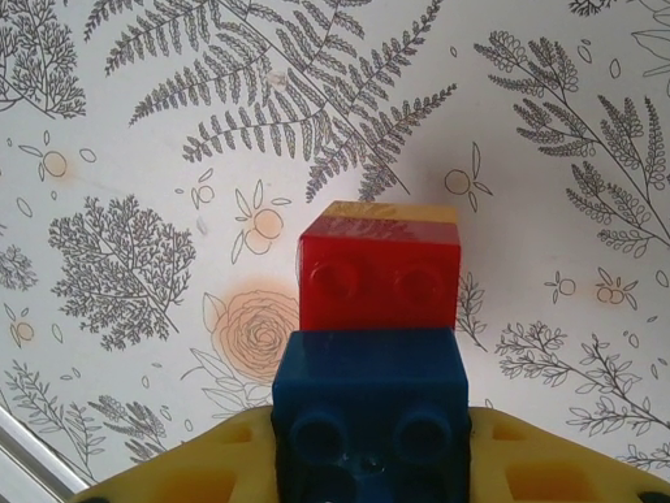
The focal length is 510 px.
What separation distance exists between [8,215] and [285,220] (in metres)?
0.108

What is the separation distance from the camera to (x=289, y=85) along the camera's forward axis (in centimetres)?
16.7

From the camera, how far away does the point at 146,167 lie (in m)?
0.183

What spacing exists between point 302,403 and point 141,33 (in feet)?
0.472

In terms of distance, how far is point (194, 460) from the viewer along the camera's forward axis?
0.075 m

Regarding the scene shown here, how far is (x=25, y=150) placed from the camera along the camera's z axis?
190 millimetres

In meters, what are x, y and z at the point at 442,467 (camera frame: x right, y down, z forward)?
(0.018, 0.035, 0.083)

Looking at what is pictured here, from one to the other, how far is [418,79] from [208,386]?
0.458 ft

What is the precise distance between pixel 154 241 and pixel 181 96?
0.053 m

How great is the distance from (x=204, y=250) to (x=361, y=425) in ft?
0.399

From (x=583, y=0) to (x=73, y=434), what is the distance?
25.2 cm

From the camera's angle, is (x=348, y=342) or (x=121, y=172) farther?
(x=121, y=172)

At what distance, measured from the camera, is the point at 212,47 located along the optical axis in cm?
16.8

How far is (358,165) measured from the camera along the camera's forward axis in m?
0.170

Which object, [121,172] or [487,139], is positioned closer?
[487,139]

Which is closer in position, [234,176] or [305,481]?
[305,481]

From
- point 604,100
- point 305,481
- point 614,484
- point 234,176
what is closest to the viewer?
point 614,484

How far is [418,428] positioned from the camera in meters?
0.078

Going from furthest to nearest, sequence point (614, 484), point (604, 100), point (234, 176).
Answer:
point (234, 176) → point (604, 100) → point (614, 484)

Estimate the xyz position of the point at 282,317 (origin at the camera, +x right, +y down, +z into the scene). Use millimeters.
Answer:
(-19, 24, 190)

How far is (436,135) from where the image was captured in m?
0.163

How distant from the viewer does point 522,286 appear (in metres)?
0.171

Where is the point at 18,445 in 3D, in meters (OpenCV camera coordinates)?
(-0.138, 0.085, 0.230)
